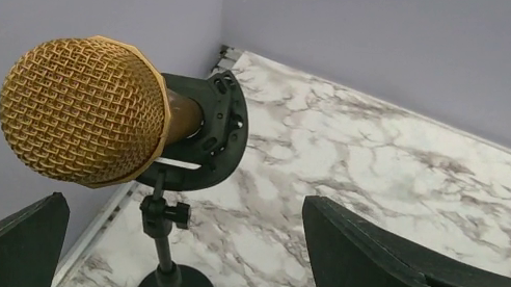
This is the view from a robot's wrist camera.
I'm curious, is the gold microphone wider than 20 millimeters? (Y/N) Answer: Y.
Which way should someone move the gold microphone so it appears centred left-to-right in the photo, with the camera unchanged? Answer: right
